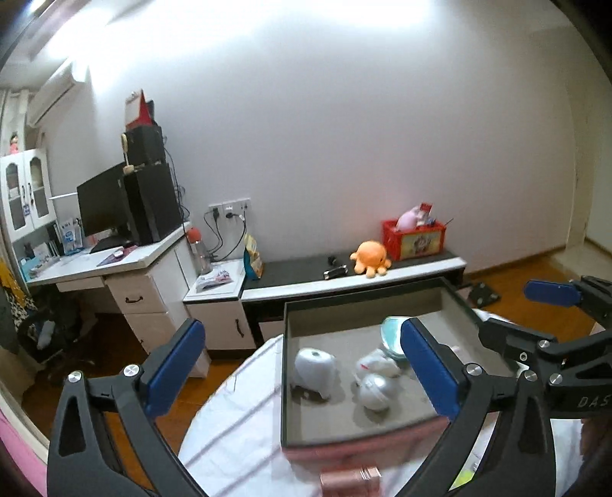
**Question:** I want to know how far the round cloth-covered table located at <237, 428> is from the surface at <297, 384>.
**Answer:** 10 centimetres.

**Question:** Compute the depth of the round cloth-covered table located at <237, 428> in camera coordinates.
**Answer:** 22 centimetres.

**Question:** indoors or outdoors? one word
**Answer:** Indoors

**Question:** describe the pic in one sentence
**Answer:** A shallow tray with a few white and silvery items sits on a white cloth, with a desk, a monitor, and a low cabinet with an orange octopus toy along the wall behind it.

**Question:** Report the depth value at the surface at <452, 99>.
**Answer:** 101 centimetres.

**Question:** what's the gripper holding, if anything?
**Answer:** It isn't holding anything, the jaws are open.

